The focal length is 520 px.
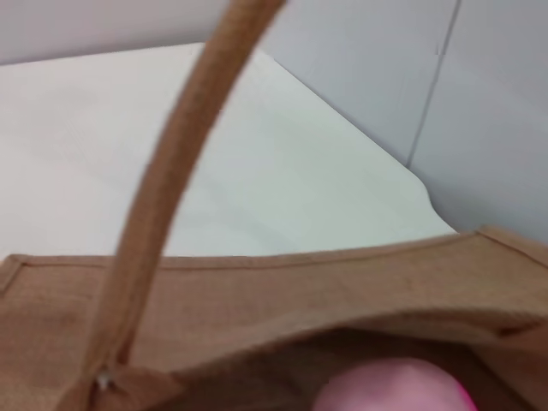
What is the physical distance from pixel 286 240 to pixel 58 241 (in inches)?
7.12

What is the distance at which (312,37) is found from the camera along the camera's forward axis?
636 mm

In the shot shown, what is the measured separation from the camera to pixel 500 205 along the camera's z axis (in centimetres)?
47.3

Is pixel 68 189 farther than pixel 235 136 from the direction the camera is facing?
No

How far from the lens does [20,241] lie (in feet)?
1.308

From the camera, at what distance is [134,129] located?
0.534 meters

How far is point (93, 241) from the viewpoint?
1.339 feet

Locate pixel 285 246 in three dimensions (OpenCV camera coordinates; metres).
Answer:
(0.005, 0.033, 0.438)

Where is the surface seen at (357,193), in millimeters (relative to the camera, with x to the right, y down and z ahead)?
(76, -13, 508)

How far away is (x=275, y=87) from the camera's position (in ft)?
2.166

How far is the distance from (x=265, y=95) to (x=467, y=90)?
256 mm

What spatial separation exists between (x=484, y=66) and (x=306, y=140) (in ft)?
0.645

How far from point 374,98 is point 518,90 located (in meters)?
0.180

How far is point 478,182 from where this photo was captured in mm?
486

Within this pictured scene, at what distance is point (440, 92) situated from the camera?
0.498 m

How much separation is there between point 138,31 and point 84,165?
0.277 meters

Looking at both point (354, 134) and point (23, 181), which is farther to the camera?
point (354, 134)

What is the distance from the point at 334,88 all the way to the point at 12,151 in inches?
14.06

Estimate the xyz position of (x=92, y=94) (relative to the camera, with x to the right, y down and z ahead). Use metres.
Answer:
(-0.207, -0.124, 0.578)

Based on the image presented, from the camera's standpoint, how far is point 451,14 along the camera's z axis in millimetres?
467

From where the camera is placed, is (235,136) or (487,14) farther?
(235,136)
